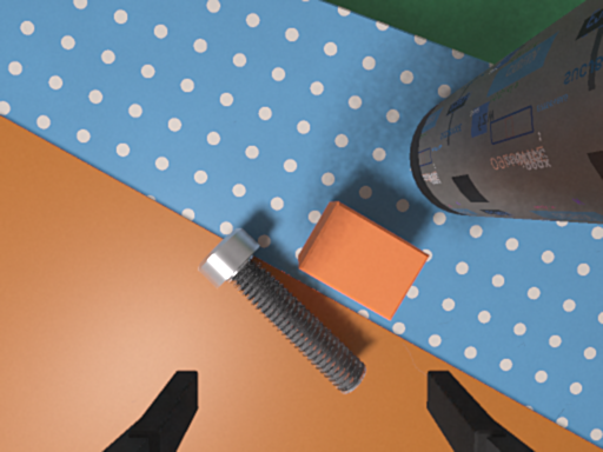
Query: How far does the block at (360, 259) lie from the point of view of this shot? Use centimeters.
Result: 15.8 cm, roughly.
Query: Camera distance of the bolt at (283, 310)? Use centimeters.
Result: It's about 17.8 cm away.
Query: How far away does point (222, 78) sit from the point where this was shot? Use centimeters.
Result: It's roughly 19.4 cm from the lens.
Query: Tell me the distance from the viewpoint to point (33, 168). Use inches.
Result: Estimated at 7.6 in.
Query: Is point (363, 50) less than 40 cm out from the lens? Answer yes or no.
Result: yes
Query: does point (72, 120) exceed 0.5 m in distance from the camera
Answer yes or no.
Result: no
